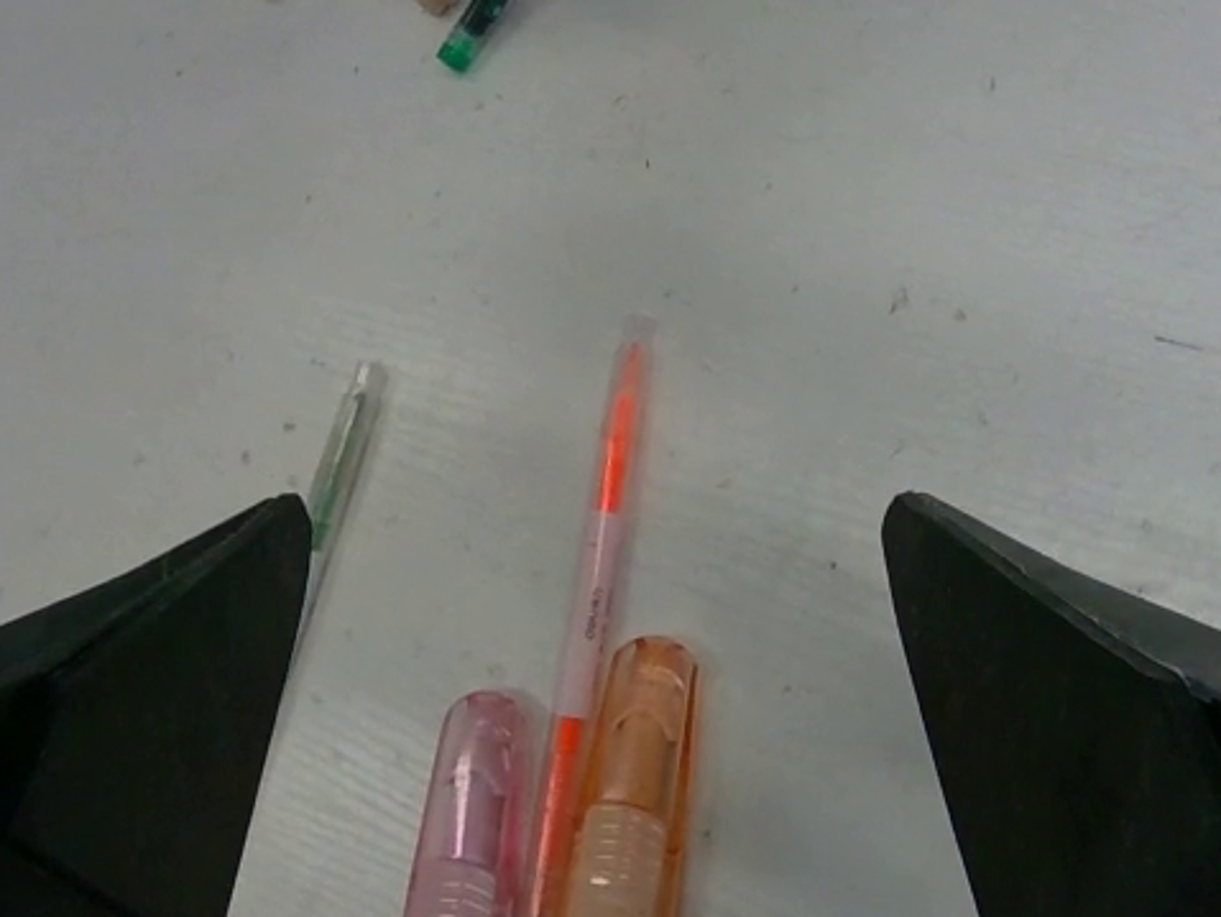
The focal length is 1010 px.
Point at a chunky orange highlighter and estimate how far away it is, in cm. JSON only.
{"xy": [619, 908], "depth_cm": 21.0}
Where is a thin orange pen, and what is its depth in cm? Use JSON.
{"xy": [629, 376], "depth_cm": 25.8}
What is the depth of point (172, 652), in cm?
10.2
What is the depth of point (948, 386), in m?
0.24
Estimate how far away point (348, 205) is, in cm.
30.6
